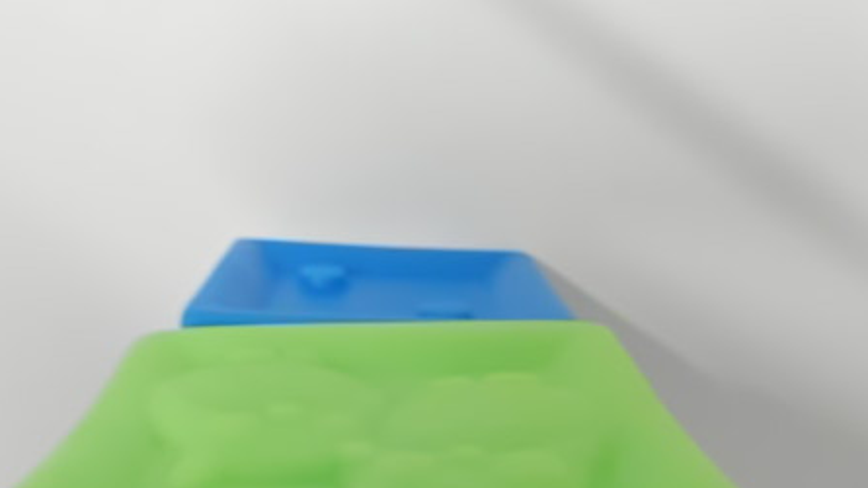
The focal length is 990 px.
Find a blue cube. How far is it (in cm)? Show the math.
Location: (270, 280)
Endpoints: (205, 283), (544, 277)
Apparent size = √((544 - 205)² + (283 - 277)²) = 339 px
Physical size ≈ 5.4 cm
Depth = focal length · physical size / apparent size = 990 · 5.4 / 339 = 15.8 cm
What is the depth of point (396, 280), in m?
0.16
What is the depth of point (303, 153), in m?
0.17
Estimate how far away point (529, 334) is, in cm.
11.1
